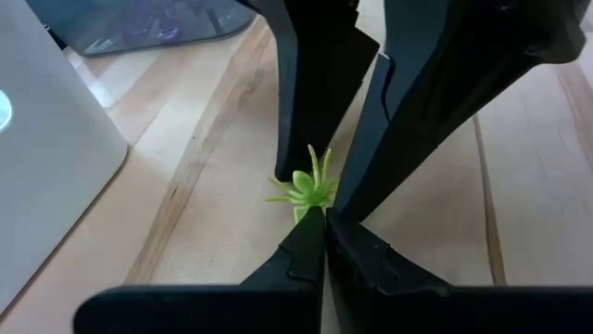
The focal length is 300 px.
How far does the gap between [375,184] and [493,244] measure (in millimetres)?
44

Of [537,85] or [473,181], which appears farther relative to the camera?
[537,85]

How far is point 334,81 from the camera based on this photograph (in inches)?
4.90

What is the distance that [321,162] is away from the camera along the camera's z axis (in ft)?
0.420

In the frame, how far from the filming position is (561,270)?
0.086 meters

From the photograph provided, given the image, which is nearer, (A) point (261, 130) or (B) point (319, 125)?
(B) point (319, 125)

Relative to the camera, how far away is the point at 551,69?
135 mm

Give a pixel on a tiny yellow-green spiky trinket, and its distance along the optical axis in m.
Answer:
(306, 188), 0.116 m

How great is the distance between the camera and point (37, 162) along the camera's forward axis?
0.120 meters

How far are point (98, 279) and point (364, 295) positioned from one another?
0.361 ft

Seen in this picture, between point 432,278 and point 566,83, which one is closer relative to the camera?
point 432,278

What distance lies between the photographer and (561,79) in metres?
0.130

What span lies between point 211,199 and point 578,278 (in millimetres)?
128

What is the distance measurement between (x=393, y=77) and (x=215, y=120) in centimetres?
11.4

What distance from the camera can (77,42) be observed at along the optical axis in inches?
10.04

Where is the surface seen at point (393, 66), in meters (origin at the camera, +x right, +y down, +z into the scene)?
(0.024, -0.027, 0.077)

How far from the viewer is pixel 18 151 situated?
0.113 m

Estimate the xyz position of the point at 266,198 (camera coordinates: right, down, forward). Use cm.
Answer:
(-1.4, 1.2, 12.6)
